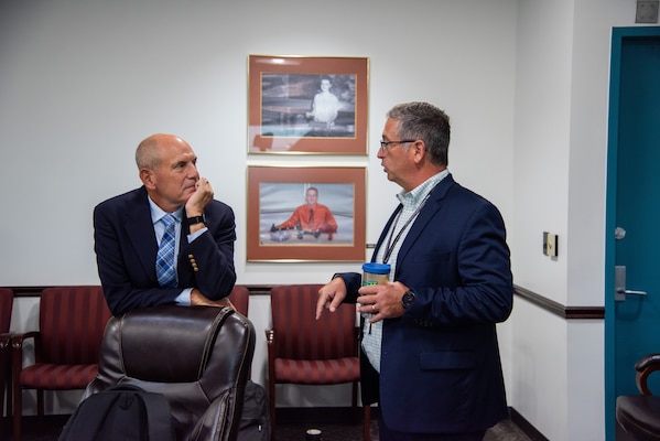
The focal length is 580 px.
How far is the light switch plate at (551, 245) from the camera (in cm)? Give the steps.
Edges: (551, 232), (550, 258)
Actual size ≈ 14.6 cm
Apparent size = √((551 - 550)² + (258 - 232)²) = 26 px
Distance from the camera = focal length · actual size / apparent size = 580 · 14.6 / 26 = 325.7 cm
